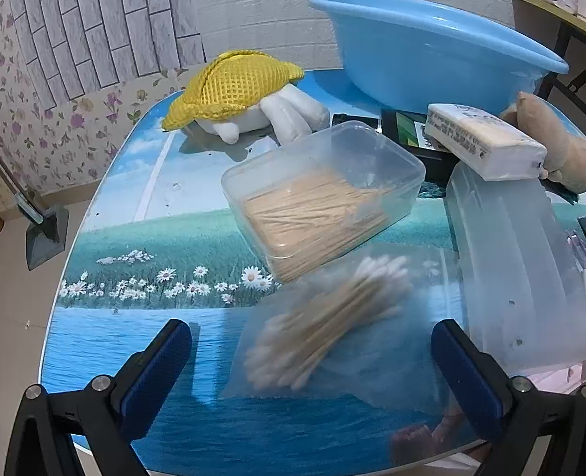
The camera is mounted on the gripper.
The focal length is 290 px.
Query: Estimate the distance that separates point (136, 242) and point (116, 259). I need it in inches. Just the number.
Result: 0.7
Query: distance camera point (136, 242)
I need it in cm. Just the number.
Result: 15.4
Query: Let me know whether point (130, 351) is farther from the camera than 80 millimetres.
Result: Yes.
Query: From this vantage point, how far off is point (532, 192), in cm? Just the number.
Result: 11.0
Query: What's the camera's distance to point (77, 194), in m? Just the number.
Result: 0.997
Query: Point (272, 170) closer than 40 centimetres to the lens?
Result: Yes.
